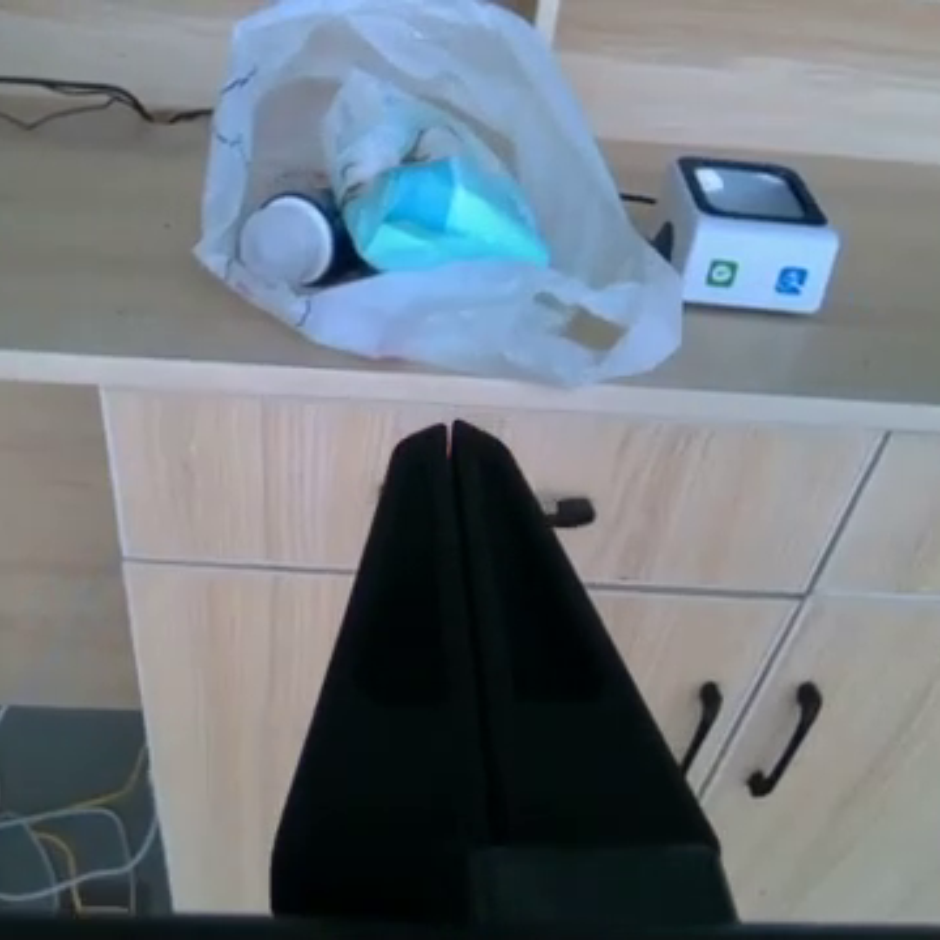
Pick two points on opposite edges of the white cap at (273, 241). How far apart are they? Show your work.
True span ≈ 5.6 cm
Opposite edges: (238, 241), (332, 241)
Apparent span = 332 - 238 = 94 px
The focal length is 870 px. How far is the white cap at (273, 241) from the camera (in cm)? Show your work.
Depth = focal length · true span / apparent span = 870 · 5.6 / 94 = 51.8 cm
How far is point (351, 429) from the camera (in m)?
0.494
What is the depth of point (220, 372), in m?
0.465
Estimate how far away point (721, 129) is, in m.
0.852
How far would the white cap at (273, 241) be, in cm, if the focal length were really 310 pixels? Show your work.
Depth = focal length · true span / apparent span = 310 · 5.6 / 94 = 18.5 cm
